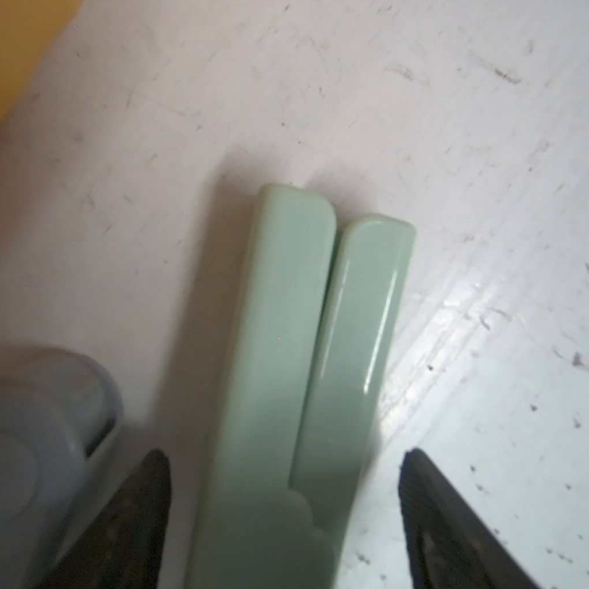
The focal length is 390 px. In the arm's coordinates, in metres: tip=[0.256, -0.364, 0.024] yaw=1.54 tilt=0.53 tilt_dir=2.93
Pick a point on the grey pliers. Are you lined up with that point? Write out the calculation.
Grey pliers: at (2, 465)
Where the gripper would land: (284, 466)
Error right in the image ~ -0.055 m
Error up in the image ~ 0.010 m
Image right, in the arm's axes = (cos(yaw), sin(yaw)) = (cos(1.54), sin(1.54)) = (0.031, 1.000)
Image up, in the arm's axes = (-sin(yaw), cos(yaw)) = (-1.000, 0.031)
Move = error right * image right + error up * image up = -0.055 * (0.031, 1.000) + 0.010 * (-1.000, 0.031) = (-0.012, -0.055) m
Target = tip + move = (0.256, -0.364) + (-0.012, -0.055) = (0.244, -0.419) m
Length of the move = sqrt((-0.012)**2 + (-0.055)**2) = 0.056 m
Lined up (within 0.02 m)? 0.056 >= 0.02, so no
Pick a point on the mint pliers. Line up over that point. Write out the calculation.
Mint pliers: at (301, 376)
Where the gripper would land: (284, 466)
Error right in the image ~ 0.001 m
Error up in the image ~ 0.024 m
Image right, in the arm's axes = (cos(yaw), sin(yaw)) = (cos(1.54), sin(1.54)) = (0.031, 1.000)
Image up, in the arm's axes = (-sin(yaw), cos(yaw)) = (-1.000, 0.031)
Move = error right * image right + error up * image up = 0.001 * (0.031, 1.000) + 0.024 * (-1.000, 0.031) = (-0.024, 0.002) m
Target = tip + move = (0.256, -0.364) + (-0.024, 0.002) = (0.232, -0.362) m
Length of the move = sqrt((-0.024)**2 + 0.002**2) = 0.024 m
Lined up before the move (within 0.02 m)? 0.024 >= 0.02, so no
